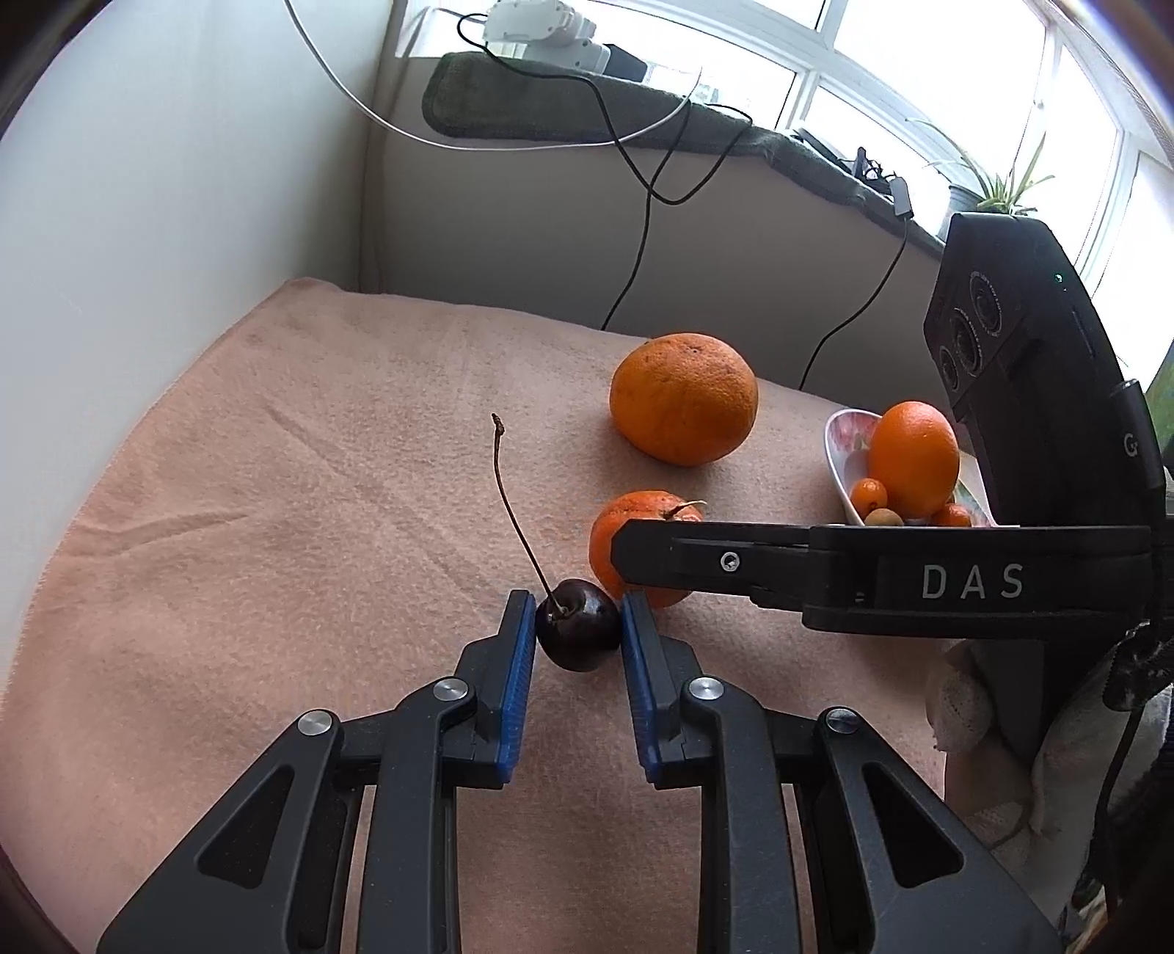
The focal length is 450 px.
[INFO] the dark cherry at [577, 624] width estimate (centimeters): 2.3
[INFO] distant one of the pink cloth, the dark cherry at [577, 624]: pink cloth
